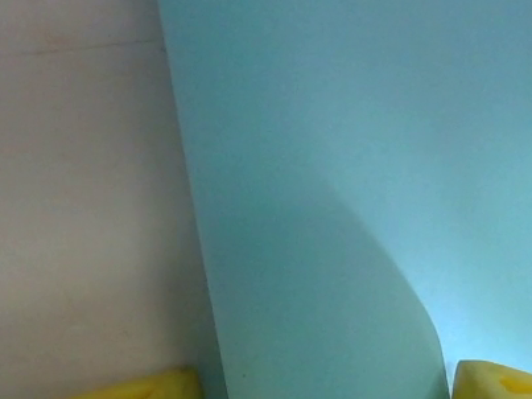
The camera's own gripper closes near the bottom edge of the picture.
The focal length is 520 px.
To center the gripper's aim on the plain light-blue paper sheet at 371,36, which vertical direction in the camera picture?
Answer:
Up.
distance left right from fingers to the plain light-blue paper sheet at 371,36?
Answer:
Right: 0.3 in.
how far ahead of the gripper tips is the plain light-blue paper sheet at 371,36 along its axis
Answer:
1.1 in.
